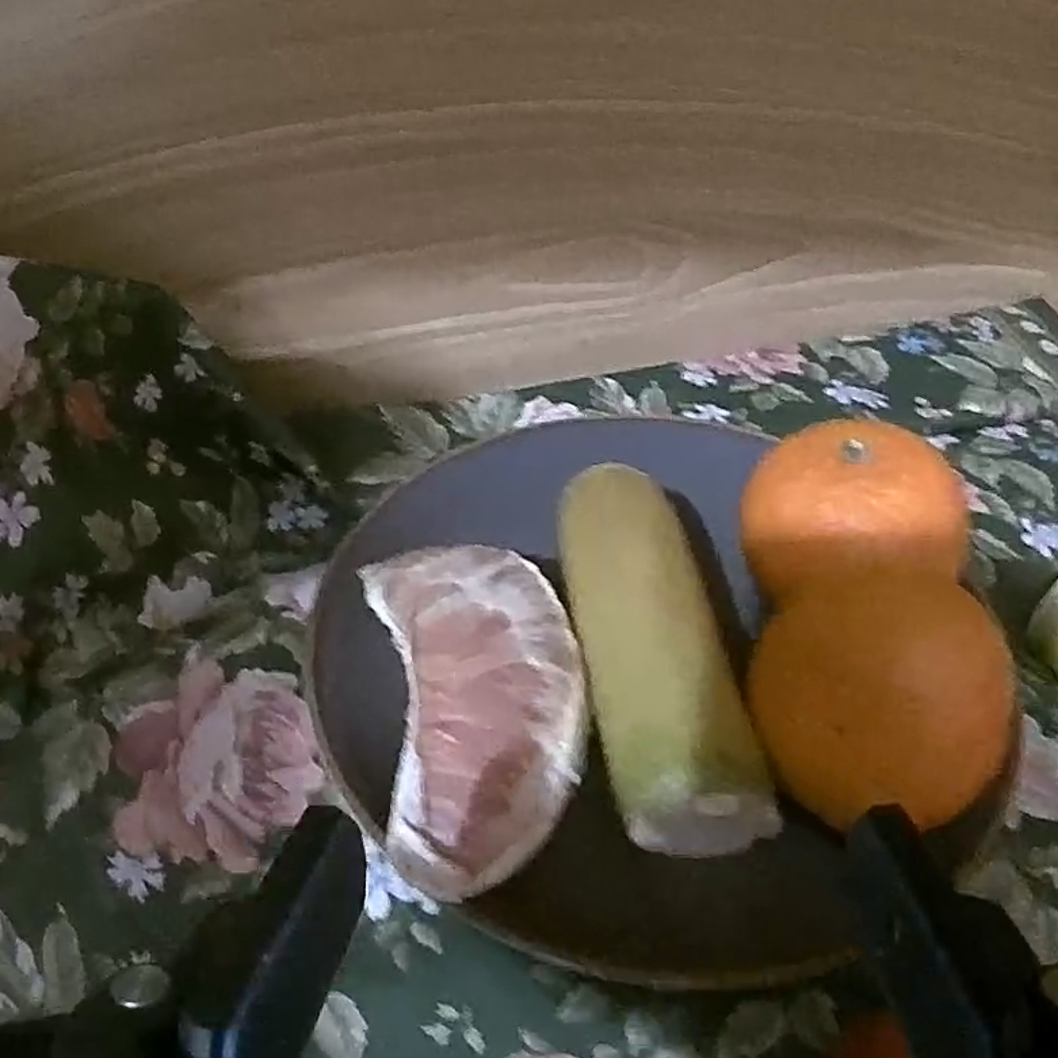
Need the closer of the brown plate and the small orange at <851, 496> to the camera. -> Of the brown plate and the small orange at <851, 496>, the shallower in depth is the brown plate.
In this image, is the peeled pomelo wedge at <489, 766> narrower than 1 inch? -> no
